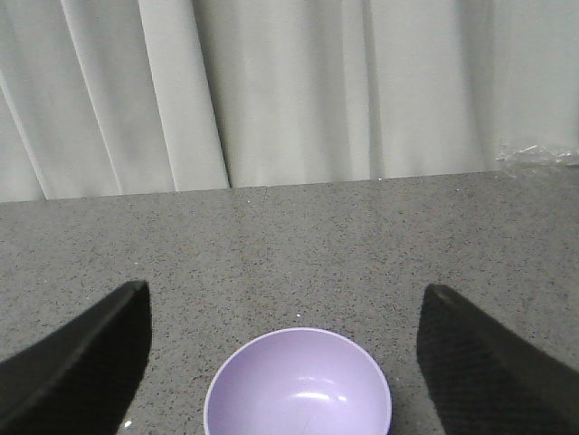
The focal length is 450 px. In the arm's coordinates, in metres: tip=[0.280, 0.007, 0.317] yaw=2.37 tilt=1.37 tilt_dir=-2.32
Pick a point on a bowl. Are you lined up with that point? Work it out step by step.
Bowl: at (298, 381)
Where the gripper would land if it went straight down: below the image
Error right in the image ≈ -0.006 m
Error up in the image ≈ 0.155 m
Image right, in the arm's axes = (cos(yaw), sin(yaw)) = (cos(2.37), sin(2.37)) = (-0.717, 0.697)
Image up, in the arm's axes = (-sin(yaw), cos(yaw)) = (-0.697, -0.717)
Move = error right * image right + error up * image up = -0.006 * (-0.717, 0.697) + 0.155 * (-0.697, -0.717) = (-0.104, -0.115) m
New position = tip + move = (0.280, 0.007) + (-0.104, -0.115) = (0.176, -0.108) m
Length of the move = sqrt((-0.104)^2 + (-0.115)^2) = 0.155 m
Lined up (within 0.02 m)? 0.155 >= 0.02, so no
